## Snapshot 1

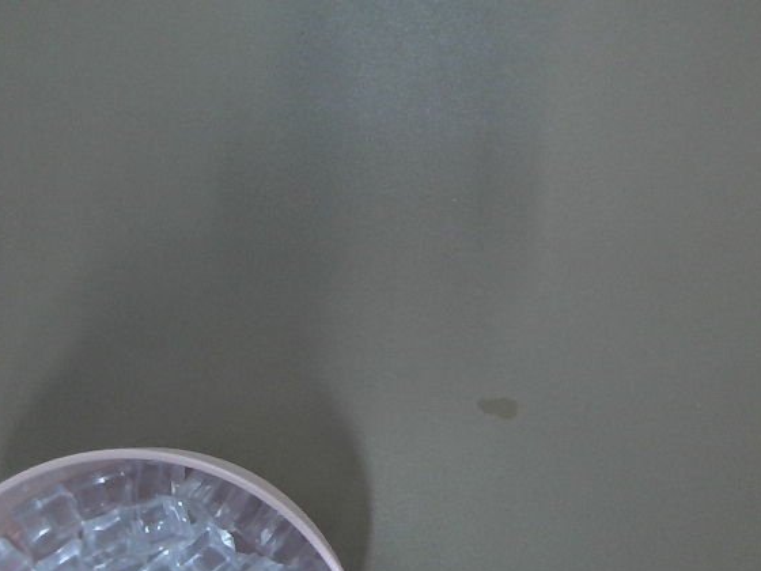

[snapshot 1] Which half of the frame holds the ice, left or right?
left
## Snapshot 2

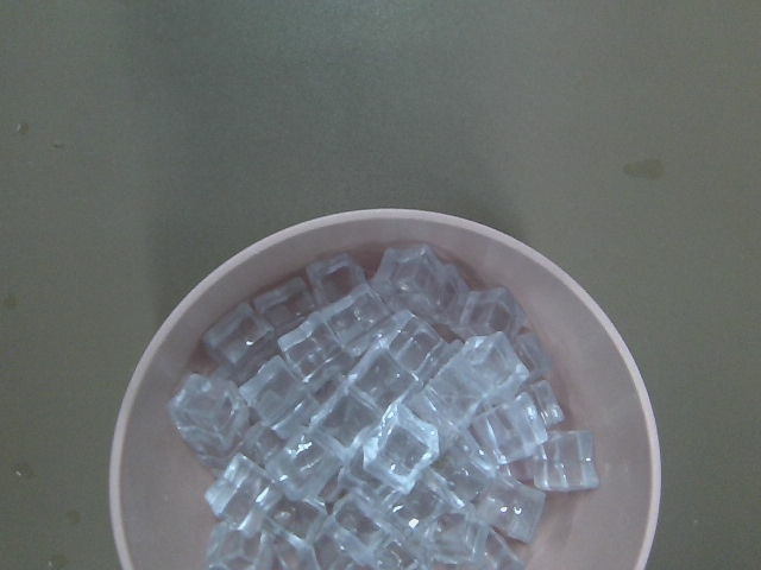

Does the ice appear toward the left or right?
right
